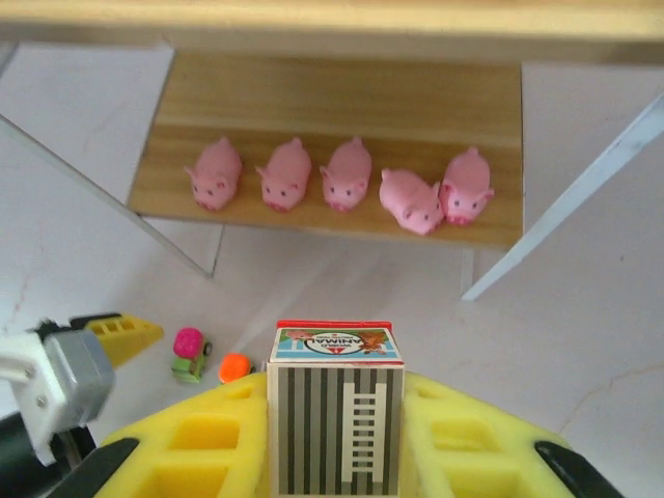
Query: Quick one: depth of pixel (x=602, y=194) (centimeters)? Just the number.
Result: 44.8
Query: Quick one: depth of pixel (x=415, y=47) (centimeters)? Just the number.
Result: 12.6
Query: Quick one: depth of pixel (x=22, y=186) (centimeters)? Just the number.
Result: 51.6
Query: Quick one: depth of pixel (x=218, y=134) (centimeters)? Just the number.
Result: 32.2
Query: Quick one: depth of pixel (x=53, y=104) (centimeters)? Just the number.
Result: 55.5
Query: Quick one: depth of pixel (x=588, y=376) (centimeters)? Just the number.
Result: 39.0
